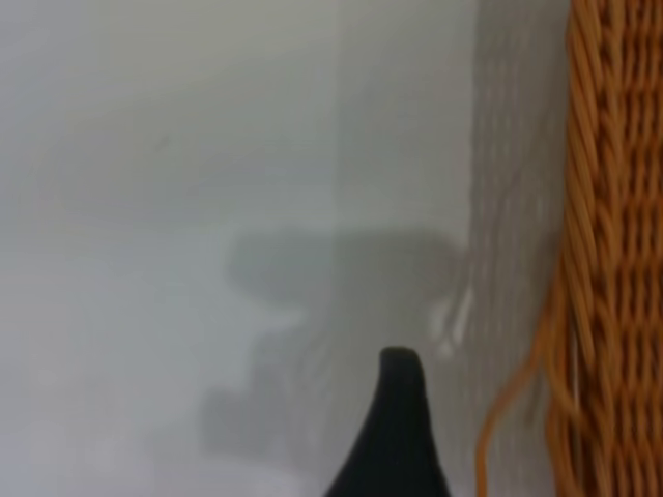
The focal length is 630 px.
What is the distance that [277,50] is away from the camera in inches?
11.98

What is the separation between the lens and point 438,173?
293 millimetres

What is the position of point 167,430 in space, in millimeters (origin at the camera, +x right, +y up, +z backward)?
(-74, -76, -276)

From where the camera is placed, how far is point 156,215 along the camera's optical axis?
29.2 centimetres

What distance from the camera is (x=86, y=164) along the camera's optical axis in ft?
0.972

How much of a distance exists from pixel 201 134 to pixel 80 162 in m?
0.057

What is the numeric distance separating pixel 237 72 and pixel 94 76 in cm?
6.7

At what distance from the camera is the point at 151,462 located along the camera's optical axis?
0.900 ft

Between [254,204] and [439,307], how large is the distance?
97 millimetres

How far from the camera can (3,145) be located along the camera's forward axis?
0.298m

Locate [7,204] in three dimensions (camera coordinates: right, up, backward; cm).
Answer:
(-15.1, 2.4, -29.4)

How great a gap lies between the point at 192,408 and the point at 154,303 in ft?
0.162

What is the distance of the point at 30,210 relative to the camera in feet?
0.961

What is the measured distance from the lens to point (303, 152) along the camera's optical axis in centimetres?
29.6

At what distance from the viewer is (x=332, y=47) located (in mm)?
304

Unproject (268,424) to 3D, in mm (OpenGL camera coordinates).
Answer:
(-30, -73, -276)

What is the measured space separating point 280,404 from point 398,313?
6.6 centimetres

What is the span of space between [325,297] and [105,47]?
0.160 m
